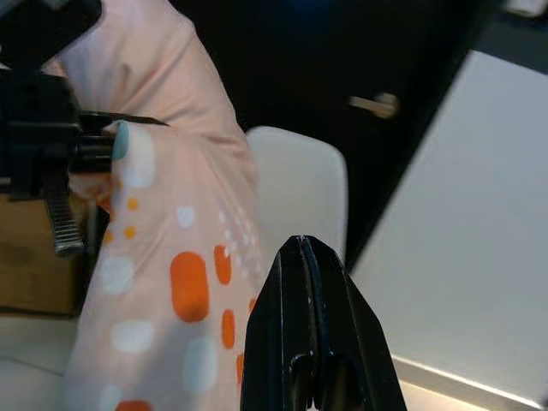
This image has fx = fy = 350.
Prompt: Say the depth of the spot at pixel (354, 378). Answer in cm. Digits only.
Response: 6.4

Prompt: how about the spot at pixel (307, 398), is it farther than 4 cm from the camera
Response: yes

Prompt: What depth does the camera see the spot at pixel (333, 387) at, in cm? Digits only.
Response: 6.9

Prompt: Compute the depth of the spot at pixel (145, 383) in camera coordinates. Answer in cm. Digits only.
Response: 16.2

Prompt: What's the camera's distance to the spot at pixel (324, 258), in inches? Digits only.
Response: 3.6

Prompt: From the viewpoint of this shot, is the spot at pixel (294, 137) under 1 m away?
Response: yes

